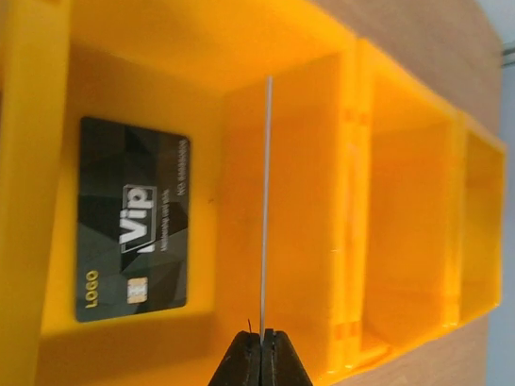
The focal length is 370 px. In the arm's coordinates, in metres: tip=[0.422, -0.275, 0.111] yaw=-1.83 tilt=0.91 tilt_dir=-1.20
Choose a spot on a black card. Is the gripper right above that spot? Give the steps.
Black card: at (134, 169)
Where the gripper would land: (110, 302)
Gap right in the picture ≈ 0.008 m
Gap up in the picture ≈ 0.059 m
Picture right, in the arm's axes = (cos(yaw), sin(yaw)) = (cos(-1.83), sin(-1.83)) = (-0.256, -0.967)
Picture up, in the arm's axes = (-sin(yaw), cos(yaw)) = (0.967, -0.256)
Move = gap right · picture right + gap up · picture up = 0.008 · (-0.256, -0.967) + 0.059 · (0.967, -0.256) = (0.055, -0.023) m
Goal = tip + move = (0.422, -0.275) + (0.055, -0.023) = (0.477, -0.298) m
Distance to move = √(0.055² + (-0.023)²) = 0.060 m
Lined up (within 0.02 m)? 0.060 ≥ 0.02, so no
